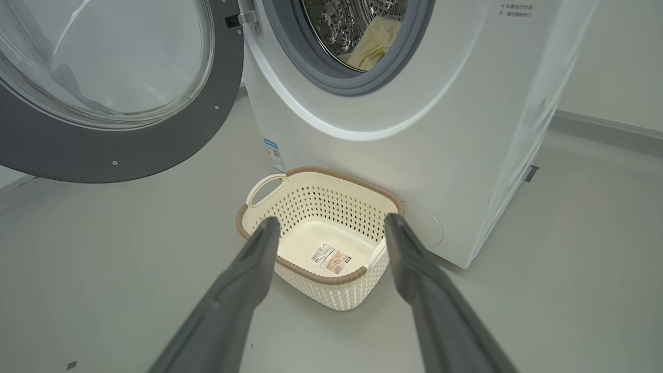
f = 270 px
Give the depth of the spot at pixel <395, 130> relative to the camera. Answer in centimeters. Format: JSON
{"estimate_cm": 40.2}

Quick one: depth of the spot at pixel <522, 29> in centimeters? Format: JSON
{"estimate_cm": 23.2}

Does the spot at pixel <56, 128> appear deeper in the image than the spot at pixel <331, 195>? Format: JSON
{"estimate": false}

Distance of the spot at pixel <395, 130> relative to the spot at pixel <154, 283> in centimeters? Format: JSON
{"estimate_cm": 57.2}

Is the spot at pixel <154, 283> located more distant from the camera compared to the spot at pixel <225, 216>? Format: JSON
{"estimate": false}

